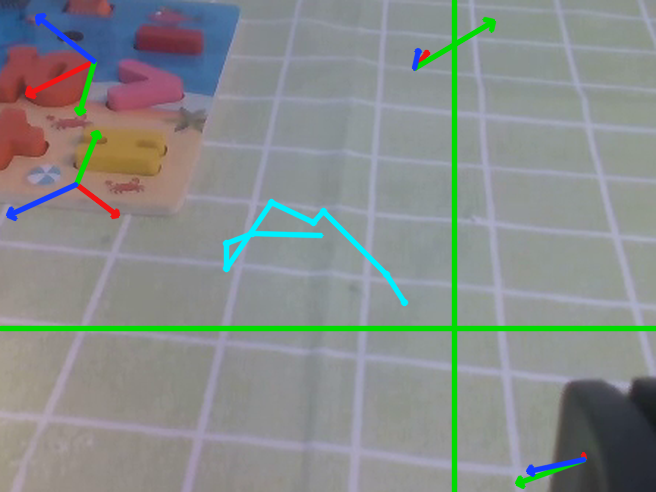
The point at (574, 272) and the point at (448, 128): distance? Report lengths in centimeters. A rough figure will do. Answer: 11
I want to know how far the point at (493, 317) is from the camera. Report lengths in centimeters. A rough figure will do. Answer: 33
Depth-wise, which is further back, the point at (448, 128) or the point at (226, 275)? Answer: point at (448, 128)
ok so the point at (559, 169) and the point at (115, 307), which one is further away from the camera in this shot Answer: point at (559, 169)
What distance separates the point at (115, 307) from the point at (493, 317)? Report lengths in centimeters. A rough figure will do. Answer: 14
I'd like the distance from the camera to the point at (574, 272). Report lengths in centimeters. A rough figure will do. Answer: 35
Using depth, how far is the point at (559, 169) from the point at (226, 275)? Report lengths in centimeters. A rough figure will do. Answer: 16
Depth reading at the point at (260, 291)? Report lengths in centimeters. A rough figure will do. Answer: 34
